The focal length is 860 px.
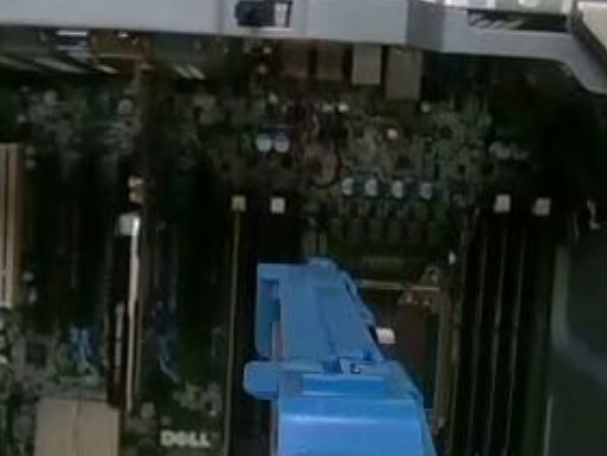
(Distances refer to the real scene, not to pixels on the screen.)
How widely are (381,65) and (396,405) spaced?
31.9cm

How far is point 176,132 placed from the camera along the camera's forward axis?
450mm

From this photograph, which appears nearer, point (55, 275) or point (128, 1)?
point (128, 1)

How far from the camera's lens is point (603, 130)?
1.323 ft

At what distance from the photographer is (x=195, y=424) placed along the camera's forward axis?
1.526ft

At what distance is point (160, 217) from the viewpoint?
45.0 cm

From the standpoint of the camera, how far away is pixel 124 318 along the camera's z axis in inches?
15.19

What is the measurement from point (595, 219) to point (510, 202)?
0.162ft

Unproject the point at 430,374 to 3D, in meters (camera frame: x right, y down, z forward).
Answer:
(0.068, 0.079, 0.465)

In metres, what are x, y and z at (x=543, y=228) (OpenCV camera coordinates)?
(0.126, 0.000, 0.460)

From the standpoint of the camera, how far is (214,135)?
17.73 inches

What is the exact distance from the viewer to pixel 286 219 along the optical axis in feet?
1.48

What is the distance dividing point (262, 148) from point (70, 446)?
0.19m

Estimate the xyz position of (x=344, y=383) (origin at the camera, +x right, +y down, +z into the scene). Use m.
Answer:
(0.006, 0.024, 0.131)

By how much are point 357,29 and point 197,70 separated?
0.13 metres

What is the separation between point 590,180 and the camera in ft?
1.38

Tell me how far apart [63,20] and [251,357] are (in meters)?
0.23

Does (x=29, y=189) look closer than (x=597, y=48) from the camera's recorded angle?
No

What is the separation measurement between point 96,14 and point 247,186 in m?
0.17

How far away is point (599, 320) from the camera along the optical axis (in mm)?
412
